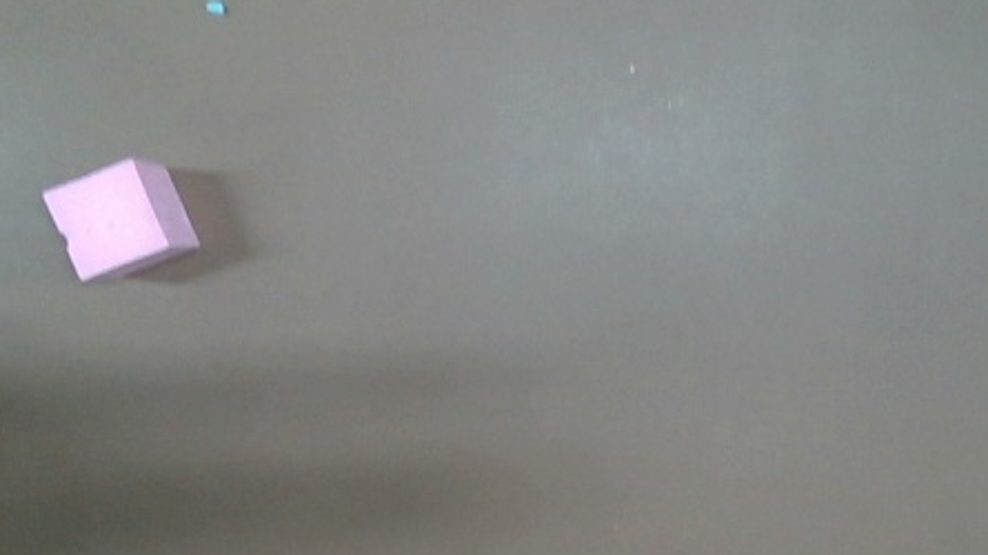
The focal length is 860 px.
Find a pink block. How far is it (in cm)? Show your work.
Pixel: (121, 216)
Edge pixels: (67, 240), (179, 197)
Size in the image = sqrt((179 - 67)^2 + (240 - 197)^2) = 120 px
Physical size: about 7.4 cm
Distance = focal length * physical size / size in the image = 860 * 7.4 / 120 = 53.0 cm
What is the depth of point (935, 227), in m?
0.61
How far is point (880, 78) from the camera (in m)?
0.60
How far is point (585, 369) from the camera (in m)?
0.62
